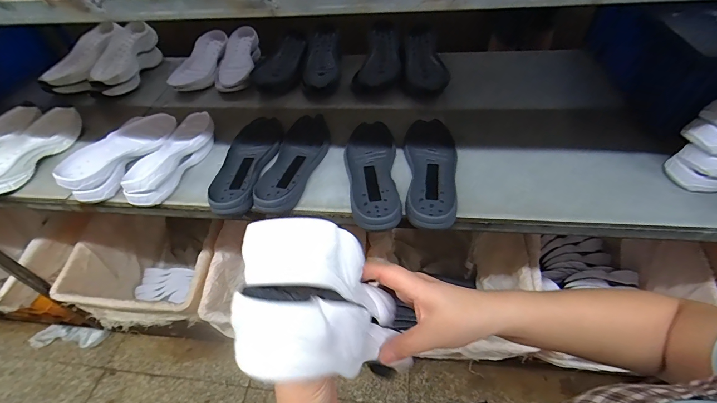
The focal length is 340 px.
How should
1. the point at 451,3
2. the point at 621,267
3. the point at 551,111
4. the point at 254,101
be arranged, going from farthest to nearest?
1. the point at 621,267
2. the point at 254,101
3. the point at 551,111
4. the point at 451,3

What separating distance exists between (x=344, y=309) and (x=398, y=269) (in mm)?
106

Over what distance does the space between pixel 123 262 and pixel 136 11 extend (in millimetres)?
1191

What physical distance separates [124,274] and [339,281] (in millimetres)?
1391

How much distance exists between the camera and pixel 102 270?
1209 mm

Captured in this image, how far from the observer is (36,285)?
44.04 inches

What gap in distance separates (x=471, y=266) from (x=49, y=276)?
151.9cm

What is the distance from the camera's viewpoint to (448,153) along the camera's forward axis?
70.7 centimetres

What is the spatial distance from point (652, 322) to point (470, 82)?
0.729 metres

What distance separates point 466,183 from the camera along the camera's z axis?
66.1cm

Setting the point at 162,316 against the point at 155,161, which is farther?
the point at 162,316

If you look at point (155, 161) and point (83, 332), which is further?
point (83, 332)

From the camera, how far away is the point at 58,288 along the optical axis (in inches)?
41.25

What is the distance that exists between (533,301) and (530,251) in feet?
2.628

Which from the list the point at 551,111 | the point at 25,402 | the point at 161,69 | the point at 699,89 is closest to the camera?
the point at 699,89

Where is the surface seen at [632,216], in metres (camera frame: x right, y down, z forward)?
(0.471, 0.025, 0.582)

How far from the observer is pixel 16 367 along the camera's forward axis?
1.415 metres

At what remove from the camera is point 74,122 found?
86.4 cm

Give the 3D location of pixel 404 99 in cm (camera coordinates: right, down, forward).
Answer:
(11.8, -26.2, 86.6)

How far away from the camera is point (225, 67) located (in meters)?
1.000

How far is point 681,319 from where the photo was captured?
0.308 m

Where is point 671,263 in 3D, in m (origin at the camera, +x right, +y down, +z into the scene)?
(1.008, 0.200, 1.087)
